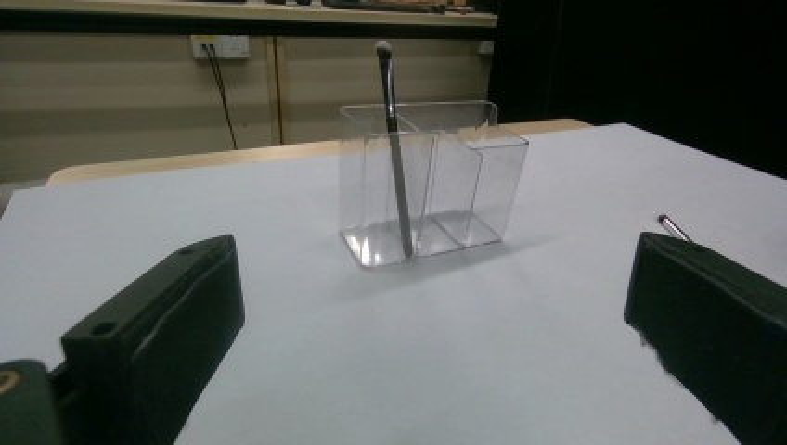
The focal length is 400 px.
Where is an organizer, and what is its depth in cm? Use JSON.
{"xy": [463, 156], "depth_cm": 26.7}
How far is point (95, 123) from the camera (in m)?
1.222
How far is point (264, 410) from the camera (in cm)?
18.8
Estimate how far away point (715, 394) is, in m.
0.069
